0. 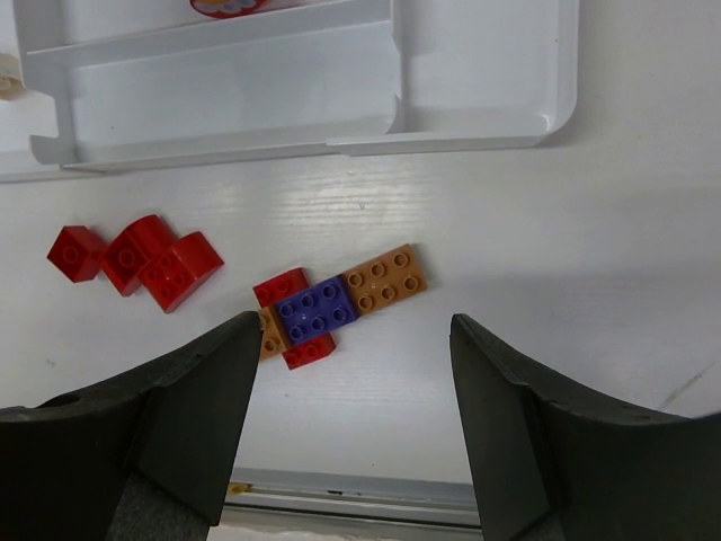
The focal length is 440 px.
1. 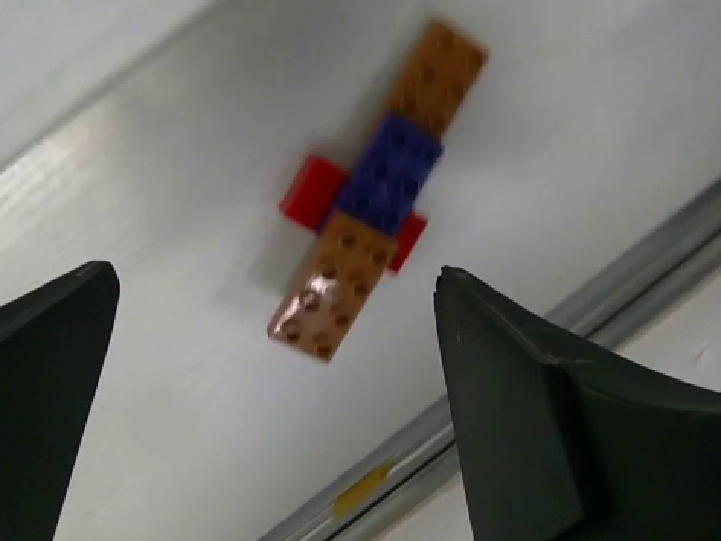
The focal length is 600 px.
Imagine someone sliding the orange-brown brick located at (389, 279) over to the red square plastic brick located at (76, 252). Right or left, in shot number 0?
left

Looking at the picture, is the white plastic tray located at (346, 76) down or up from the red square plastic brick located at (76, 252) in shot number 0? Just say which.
up

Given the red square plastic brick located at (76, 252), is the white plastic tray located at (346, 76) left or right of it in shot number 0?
right

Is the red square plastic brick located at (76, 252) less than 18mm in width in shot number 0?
no

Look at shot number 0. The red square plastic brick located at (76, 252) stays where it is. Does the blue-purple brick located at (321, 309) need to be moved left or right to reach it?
left

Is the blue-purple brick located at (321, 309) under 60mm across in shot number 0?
yes

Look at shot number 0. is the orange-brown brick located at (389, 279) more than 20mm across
yes

